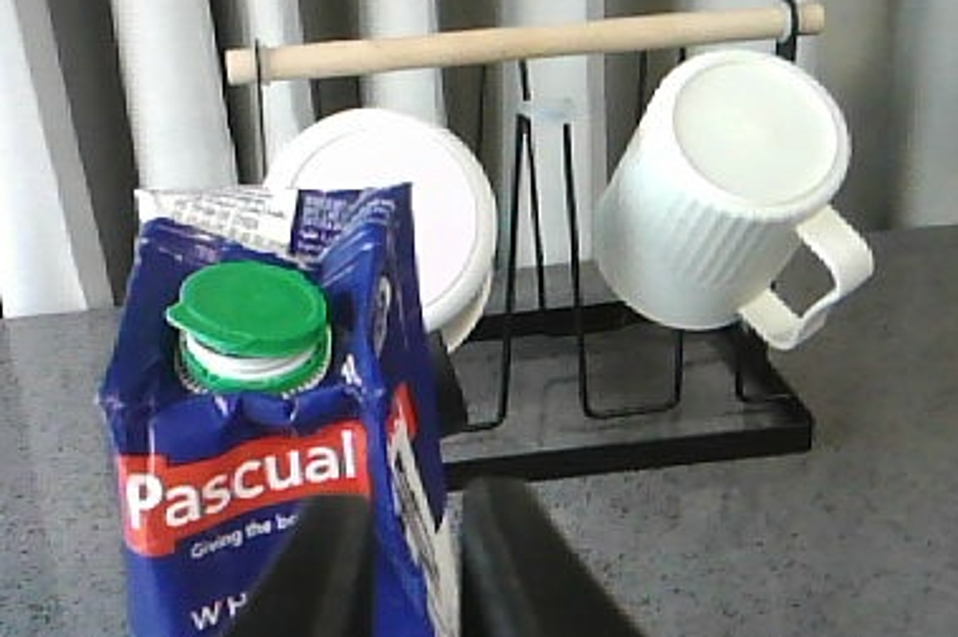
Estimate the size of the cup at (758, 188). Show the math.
Actual span ≈ 11.1 cm
Edges: (688, 326), (814, 81)
Span in the image = √((814 - 688)² + (326 - 81)²) = 276 px
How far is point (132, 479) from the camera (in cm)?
23.7
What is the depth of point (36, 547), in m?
0.49
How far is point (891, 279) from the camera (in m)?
0.67
